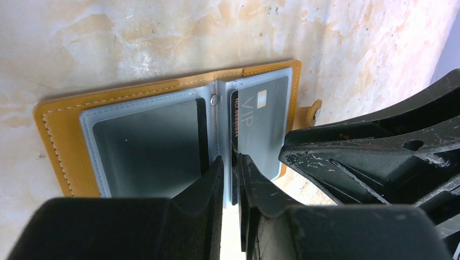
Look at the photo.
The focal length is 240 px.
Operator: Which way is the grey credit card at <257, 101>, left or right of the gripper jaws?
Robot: right
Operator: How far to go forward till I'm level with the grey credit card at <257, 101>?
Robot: 33 mm
